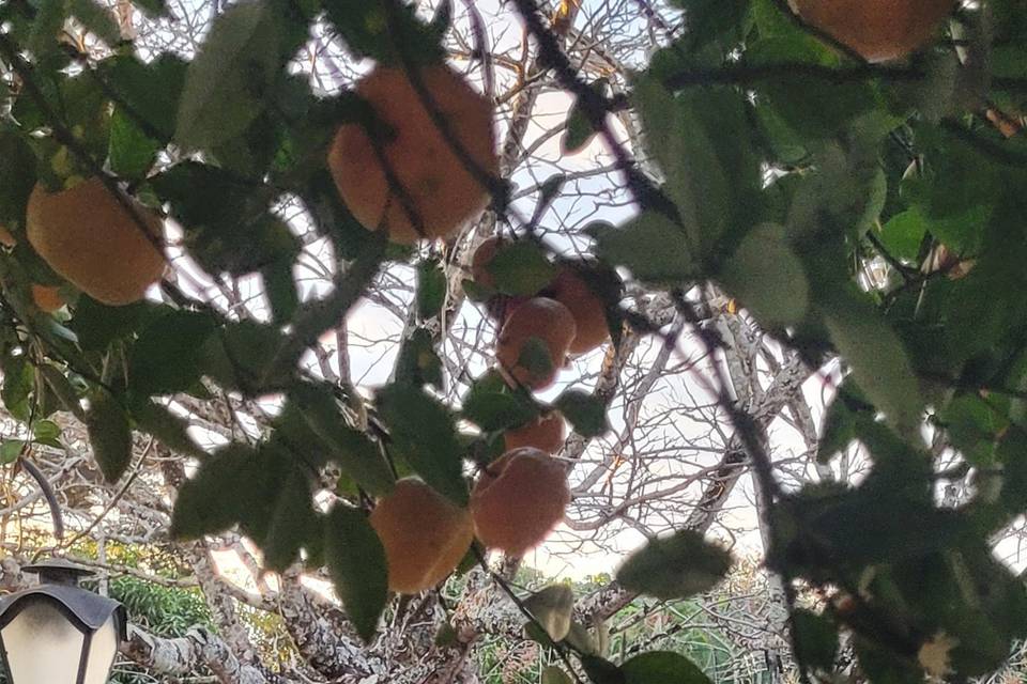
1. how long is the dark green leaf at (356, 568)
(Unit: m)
The maximum extent of the dark green leaf at (356, 568) is roughly 0.087 m.
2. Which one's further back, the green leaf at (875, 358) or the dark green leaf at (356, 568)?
For the green leaf at (875, 358) versus the dark green leaf at (356, 568), the deeper object is the dark green leaf.
